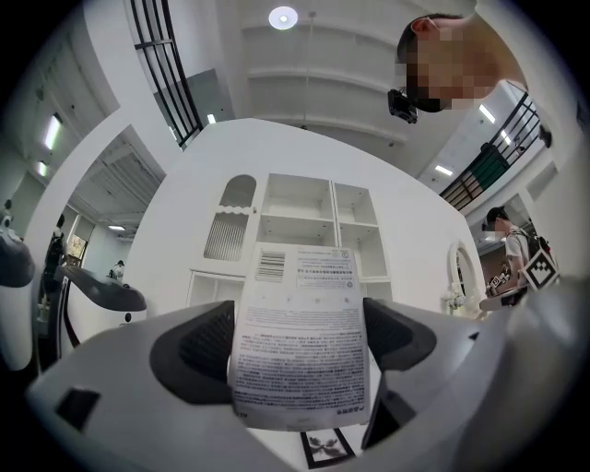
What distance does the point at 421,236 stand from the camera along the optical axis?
1.043 meters

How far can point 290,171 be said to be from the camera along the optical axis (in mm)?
1244

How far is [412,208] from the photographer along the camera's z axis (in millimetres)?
1178

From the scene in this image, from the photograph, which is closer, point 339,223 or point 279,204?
point 339,223

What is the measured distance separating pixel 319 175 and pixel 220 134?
62.42 inches

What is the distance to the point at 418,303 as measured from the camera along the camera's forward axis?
2.592 feet

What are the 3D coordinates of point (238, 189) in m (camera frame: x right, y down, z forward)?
(-0.340, -0.257, 0.736)

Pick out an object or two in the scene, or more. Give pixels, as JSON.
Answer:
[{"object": "small printed box", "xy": [300, 336]}]

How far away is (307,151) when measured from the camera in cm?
140.7

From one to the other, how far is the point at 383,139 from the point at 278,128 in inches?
172.39

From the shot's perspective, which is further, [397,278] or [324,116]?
[324,116]

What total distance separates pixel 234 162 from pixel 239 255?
1152mm

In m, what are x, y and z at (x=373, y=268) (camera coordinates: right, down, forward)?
(0.456, 0.207, 0.767)

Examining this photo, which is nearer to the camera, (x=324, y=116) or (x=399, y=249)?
(x=399, y=249)

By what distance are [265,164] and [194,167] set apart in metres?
0.812

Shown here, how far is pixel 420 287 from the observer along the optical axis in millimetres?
845

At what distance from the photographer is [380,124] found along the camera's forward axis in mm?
3506

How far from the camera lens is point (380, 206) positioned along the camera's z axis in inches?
44.80
